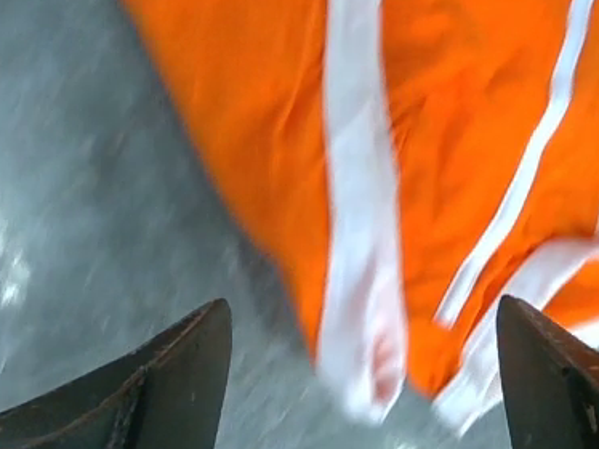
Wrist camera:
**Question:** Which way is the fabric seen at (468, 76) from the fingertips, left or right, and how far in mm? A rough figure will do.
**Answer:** 39 millimetres to the right

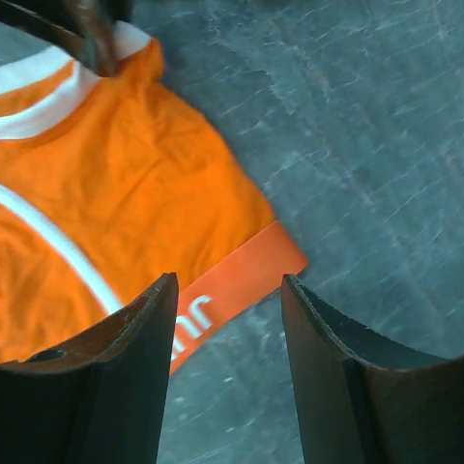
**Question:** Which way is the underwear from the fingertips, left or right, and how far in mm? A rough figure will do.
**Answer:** 88 millimetres to the left

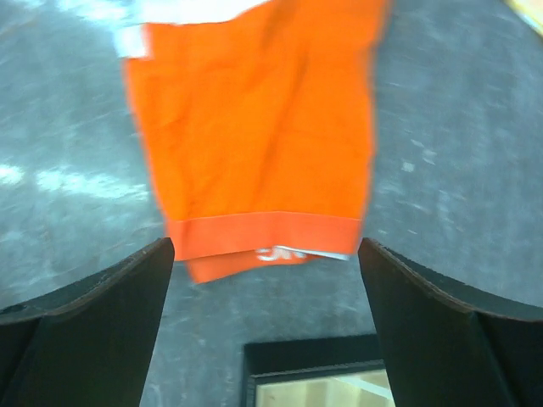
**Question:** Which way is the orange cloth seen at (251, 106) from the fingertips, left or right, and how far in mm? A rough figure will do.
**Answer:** 11 millimetres to the left

